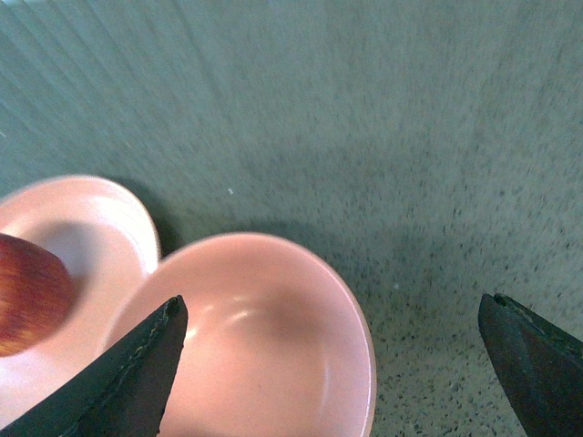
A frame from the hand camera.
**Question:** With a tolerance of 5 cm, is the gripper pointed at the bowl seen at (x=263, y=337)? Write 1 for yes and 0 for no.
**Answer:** 0

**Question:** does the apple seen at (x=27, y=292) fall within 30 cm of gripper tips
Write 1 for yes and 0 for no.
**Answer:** 1

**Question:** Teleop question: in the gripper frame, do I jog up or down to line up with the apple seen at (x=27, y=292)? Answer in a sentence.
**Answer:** In gripper coordinates, the vertical direction toward the apple seen at (x=27, y=292) is down.

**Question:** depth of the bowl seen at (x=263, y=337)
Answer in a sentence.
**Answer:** The bowl seen at (x=263, y=337) appears at a camera distance of 21.5 cm.

